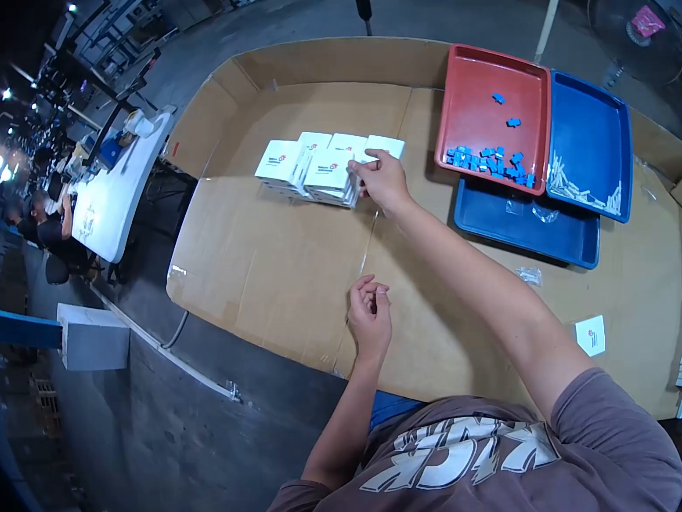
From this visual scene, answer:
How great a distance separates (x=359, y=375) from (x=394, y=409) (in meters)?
0.15

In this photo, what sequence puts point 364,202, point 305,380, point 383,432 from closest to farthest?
point 383,432, point 364,202, point 305,380

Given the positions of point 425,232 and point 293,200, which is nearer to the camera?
point 425,232

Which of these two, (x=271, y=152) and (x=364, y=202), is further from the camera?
(x=364, y=202)

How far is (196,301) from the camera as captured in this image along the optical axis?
665 millimetres

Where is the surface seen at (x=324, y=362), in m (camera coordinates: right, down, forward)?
(-0.037, 0.224, 0.539)

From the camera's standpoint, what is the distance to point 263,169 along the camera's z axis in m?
0.51

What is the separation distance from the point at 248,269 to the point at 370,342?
1.144 feet

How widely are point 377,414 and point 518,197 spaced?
580 mm

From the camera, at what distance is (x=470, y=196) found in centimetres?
52.9

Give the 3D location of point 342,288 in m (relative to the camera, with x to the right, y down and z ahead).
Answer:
(0.003, 0.067, 0.564)

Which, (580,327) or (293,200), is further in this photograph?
(293,200)

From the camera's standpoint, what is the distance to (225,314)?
0.63 m

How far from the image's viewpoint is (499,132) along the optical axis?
455 mm

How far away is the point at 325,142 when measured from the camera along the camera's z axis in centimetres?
60.7

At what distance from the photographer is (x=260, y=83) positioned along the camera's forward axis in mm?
744

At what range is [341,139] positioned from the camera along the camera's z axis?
0.60 metres

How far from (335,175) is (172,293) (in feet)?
1.95

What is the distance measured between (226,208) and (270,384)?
1051 mm

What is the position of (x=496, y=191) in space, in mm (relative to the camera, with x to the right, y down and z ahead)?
(340, -147, 516)

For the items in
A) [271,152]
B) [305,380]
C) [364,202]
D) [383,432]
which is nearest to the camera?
[383,432]

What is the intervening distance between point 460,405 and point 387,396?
0.18m

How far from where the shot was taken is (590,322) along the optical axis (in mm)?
380
